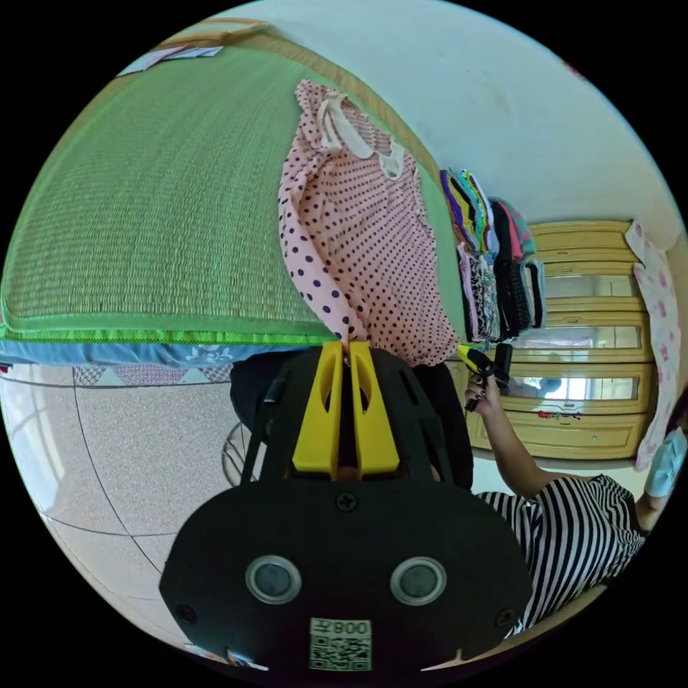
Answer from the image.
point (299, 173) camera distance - 25.6 cm.
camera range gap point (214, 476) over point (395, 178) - 23.9 cm.
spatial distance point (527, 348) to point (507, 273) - 81.5 cm.
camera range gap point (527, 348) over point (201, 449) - 69.9 cm.
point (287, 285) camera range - 26.9 cm.
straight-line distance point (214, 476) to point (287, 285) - 102.4 cm.
